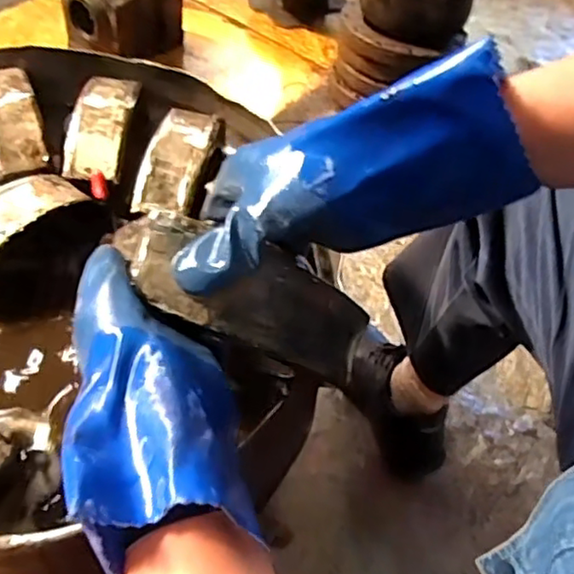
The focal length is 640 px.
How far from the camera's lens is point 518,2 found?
1.710 m

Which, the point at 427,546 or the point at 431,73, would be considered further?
the point at 427,546

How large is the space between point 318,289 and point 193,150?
325 mm

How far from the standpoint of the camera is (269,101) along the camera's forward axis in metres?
1.472

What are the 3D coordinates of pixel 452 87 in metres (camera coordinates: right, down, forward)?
(0.080, -0.095, 0.326)

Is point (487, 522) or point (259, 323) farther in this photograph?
point (487, 522)

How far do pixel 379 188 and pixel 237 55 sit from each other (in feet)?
3.944

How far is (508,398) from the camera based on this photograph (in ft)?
3.313

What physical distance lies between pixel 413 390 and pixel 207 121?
40.5 centimetres

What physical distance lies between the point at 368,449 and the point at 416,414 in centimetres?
10.5

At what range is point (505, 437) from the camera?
3.120ft

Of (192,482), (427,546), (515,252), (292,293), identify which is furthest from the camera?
(427,546)

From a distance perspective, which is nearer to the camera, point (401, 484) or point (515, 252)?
point (515, 252)

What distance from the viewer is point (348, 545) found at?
0.807 metres

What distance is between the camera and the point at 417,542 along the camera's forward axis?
822 millimetres

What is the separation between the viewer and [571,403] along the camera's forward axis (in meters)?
0.540

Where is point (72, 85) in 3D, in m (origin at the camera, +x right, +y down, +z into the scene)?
(-0.250, -0.231, 0.785)

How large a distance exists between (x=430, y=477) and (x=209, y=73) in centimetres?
96.4

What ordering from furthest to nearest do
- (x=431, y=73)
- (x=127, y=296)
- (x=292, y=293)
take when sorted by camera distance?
(x=292, y=293) → (x=127, y=296) → (x=431, y=73)

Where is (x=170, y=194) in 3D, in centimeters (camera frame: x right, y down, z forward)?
(-11.8, -9.0, 66.6)

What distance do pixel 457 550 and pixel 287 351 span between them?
566 mm

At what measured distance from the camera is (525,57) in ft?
5.265

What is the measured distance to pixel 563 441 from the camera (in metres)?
0.536
